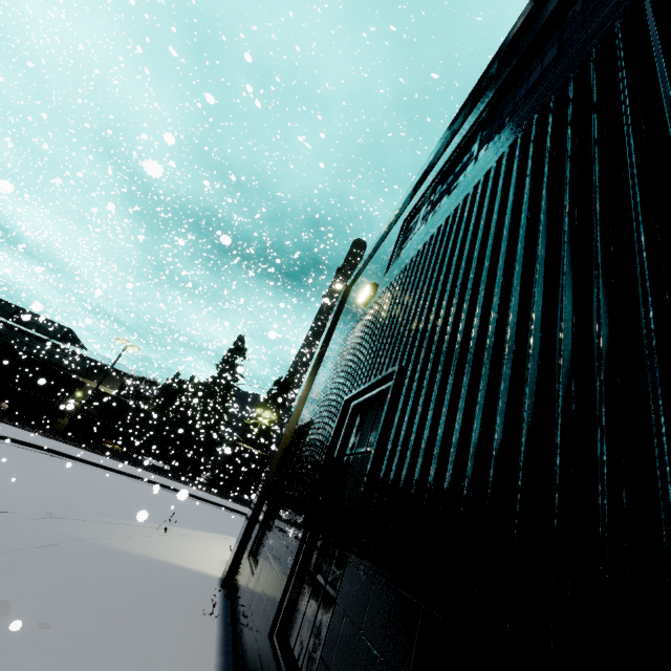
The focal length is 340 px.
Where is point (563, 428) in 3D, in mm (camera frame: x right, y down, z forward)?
(844, 343, 1241)

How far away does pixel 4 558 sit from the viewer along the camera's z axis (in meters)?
4.37

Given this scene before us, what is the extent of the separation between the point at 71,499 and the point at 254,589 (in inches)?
336

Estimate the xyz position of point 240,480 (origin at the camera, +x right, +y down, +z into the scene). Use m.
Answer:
(-9.77, 14.96, 34.56)

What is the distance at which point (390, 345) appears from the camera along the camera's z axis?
3.74 m

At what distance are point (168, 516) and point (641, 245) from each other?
52.5ft

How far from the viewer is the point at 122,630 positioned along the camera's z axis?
380cm

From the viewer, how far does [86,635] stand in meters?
3.46

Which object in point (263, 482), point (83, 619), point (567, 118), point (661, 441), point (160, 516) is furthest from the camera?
point (160, 516)

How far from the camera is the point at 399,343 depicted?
346 cm

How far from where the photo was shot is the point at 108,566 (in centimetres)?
539

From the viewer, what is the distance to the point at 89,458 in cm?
1908

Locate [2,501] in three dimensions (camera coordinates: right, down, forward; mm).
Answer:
(-7306, 3647, 7363)

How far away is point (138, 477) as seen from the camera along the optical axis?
66.6 feet

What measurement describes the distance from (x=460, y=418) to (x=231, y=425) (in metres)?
51.1

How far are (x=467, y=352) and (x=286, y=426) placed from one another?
262 inches

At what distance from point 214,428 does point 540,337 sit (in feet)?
165

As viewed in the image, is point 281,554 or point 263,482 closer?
point 281,554

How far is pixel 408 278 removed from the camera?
4309 millimetres

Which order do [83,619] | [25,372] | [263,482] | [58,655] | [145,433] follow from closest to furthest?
[58,655] < [83,619] < [263,482] < [25,372] < [145,433]

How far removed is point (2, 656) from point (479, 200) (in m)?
5.68

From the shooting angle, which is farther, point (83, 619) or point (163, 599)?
point (163, 599)

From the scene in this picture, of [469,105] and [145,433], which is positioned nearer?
[469,105]
